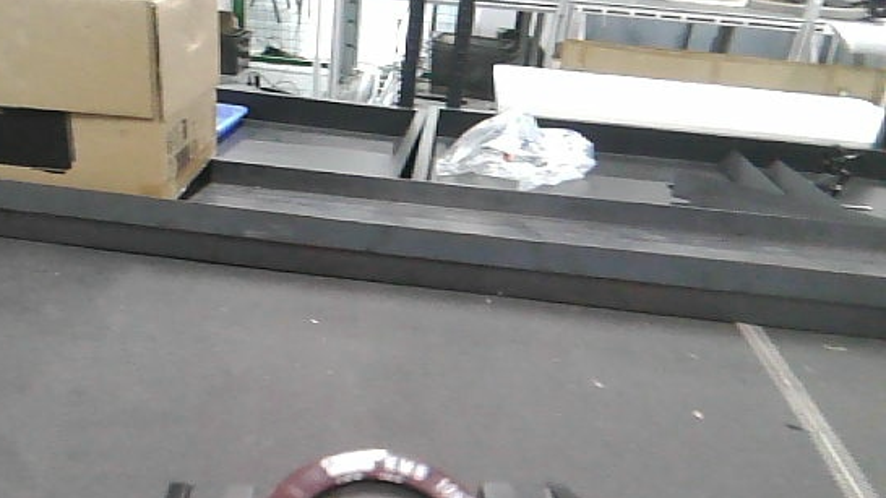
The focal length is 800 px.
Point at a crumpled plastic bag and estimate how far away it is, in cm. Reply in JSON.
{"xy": [513, 150], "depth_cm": 154.1}
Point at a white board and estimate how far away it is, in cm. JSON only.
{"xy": [683, 103], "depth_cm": 204.2}
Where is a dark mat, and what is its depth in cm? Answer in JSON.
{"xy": [43, 383], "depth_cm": 73.3}
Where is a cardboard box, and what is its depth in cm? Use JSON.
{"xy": [26, 65], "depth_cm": 88.2}
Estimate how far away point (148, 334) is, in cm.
81.9
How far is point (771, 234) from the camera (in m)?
1.14
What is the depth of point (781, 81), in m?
2.93
